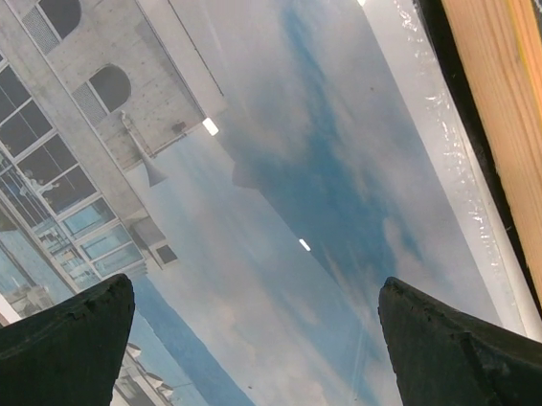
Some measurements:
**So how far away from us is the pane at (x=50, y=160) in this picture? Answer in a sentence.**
Looking through the camera, the pane at (x=50, y=160) is about 20.9 cm away.

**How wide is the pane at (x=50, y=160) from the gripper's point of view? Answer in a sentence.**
Measured across, the pane at (x=50, y=160) comes to 1.6 cm.

